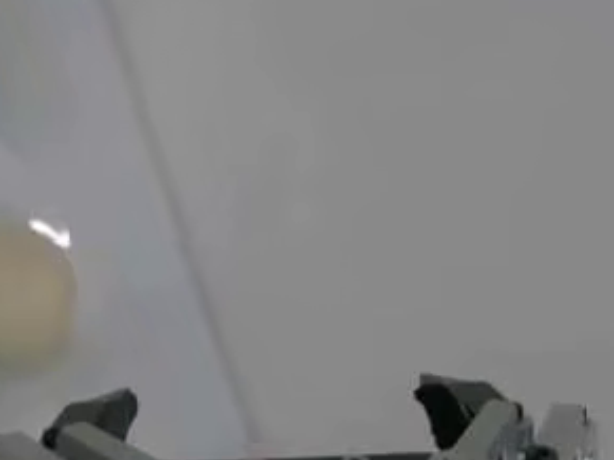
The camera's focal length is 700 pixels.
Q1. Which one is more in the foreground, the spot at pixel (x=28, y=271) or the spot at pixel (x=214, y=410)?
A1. The spot at pixel (x=28, y=271).

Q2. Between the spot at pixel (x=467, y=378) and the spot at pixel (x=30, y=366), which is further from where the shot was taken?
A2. The spot at pixel (x=467, y=378).

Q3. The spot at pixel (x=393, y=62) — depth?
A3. 541 mm.

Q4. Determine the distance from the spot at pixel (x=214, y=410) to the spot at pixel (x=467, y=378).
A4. 215 mm.

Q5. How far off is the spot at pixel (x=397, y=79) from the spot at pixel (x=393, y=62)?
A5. 13 mm.

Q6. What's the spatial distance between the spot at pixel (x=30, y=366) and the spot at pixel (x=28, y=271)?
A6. 65 mm.

